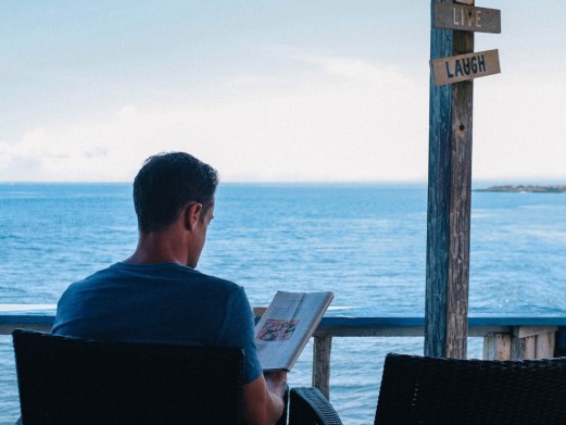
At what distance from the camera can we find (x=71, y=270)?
3659 centimetres

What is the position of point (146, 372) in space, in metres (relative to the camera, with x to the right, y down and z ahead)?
(-0.22, 0.26, 1.35)

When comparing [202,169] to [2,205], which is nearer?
[202,169]

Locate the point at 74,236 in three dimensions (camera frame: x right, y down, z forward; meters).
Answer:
(-11.91, 1.37, 48.29)

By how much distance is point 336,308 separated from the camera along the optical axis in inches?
105

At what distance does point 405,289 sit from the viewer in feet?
105

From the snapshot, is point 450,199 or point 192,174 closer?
point 192,174

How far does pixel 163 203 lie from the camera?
1633 millimetres

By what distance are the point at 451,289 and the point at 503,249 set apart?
44.4 m

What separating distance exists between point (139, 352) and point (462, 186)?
118 centimetres

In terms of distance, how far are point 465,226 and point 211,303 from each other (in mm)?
983

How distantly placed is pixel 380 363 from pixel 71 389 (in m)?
16.1

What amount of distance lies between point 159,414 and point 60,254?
41.5 meters

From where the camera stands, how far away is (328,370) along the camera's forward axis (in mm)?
2488

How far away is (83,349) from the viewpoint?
1366 millimetres

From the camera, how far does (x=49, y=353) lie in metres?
1.39

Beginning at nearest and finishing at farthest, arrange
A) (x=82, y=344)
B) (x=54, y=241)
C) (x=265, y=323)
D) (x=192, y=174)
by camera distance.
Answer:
1. (x=82, y=344)
2. (x=192, y=174)
3. (x=265, y=323)
4. (x=54, y=241)

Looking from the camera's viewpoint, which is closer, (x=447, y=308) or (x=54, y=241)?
(x=447, y=308)

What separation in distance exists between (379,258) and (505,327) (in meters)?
38.3

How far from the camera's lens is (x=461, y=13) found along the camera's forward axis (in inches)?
86.4

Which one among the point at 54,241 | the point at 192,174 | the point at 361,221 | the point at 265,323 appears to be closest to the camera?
the point at 192,174

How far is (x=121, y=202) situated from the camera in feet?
255

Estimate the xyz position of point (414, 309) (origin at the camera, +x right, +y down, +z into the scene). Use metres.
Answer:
(0.42, 0.31, 2.66)
